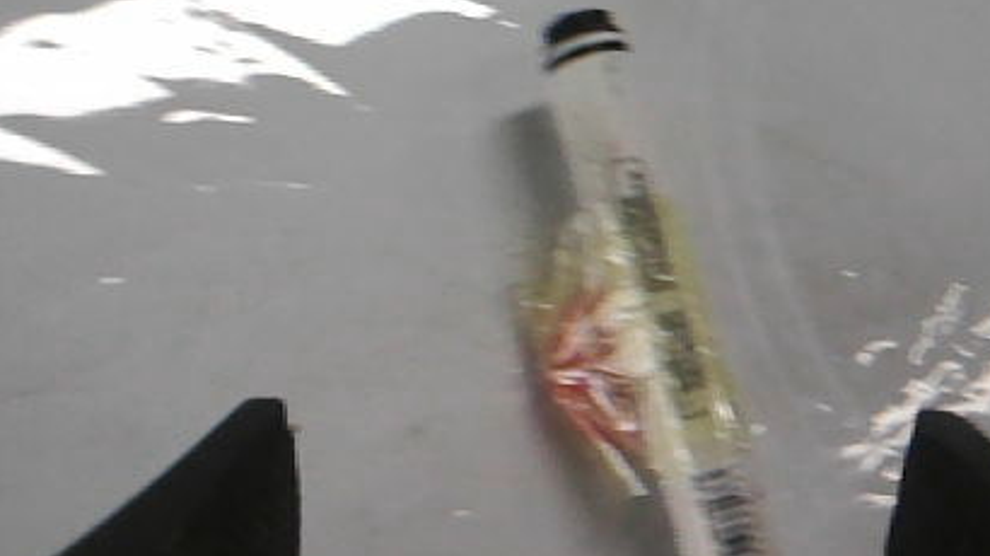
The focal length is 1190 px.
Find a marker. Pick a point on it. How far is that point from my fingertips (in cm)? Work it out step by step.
Where the fingertips would meet: pixel (593, 488), depth: about 11.6 cm
Marker: pixel (696, 433), depth: about 18.6 cm
Forward = object depth - fingertip depth = 18.6 - 11.6 = 7.0 cm
Right of the fingertips: about 1.6 cm
Down from the fingertips: about 1.1 cm
Distance = sqrt(forward^2 + right^2 + down^2) = sqrt(7.0^2 + 1.6^2 + 1.1^2) = 7.3 cm
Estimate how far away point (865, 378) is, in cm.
23.2
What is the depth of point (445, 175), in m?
0.217
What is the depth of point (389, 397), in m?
0.201
